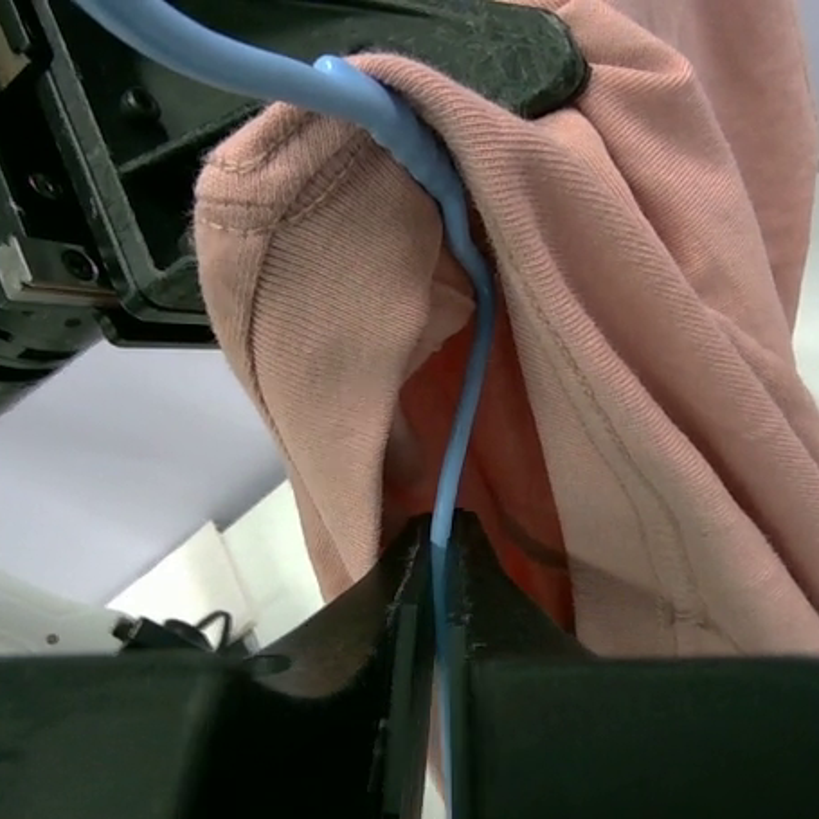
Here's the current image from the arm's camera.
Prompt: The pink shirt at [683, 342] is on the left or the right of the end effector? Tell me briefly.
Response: Right, no doubt.

